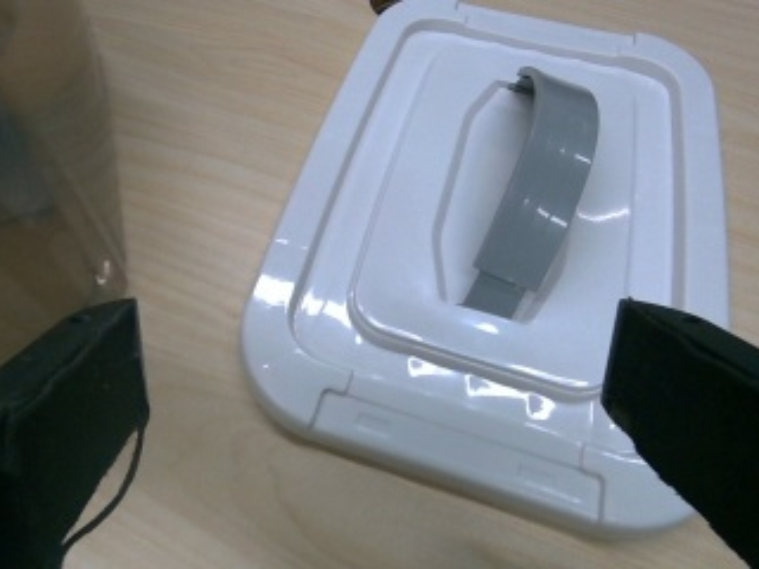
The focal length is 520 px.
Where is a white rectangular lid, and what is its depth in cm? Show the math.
Pixel: (489, 295)
Edge pixels: (284, 216), (726, 304)
Apparent size = √((726 - 284)² + (304 - 216)²) = 451 px
Real size ≈ 17.2 cm
Distance from the camera = focal length × real size / apparent size = 520 × 17.2 / 451 = 19.8 cm
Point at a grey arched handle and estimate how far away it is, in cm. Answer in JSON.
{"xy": [537, 188], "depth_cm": 17.7}
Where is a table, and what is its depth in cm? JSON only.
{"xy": [193, 131], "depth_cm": 24.8}
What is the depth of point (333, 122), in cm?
23.5
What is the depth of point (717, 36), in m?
0.281
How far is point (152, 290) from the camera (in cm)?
20.6
